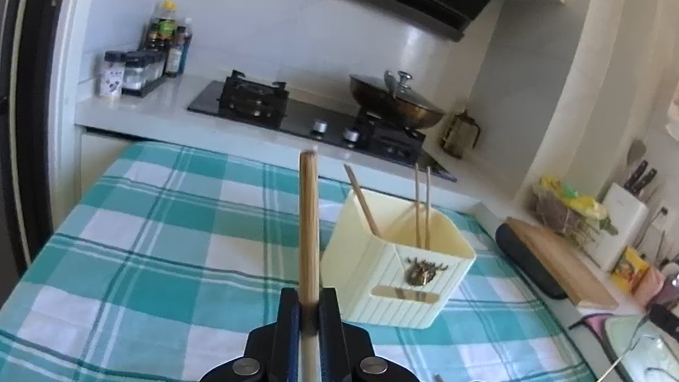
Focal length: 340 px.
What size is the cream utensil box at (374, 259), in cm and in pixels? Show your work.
Real size ≈ 17.3 cm
Endpoints: (328, 244), (457, 287)
Size in pixels = √((457 − 328)² + (287 − 244)²) = 136 px
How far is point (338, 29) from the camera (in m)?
1.104
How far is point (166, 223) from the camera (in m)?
0.460
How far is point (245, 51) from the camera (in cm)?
110.9
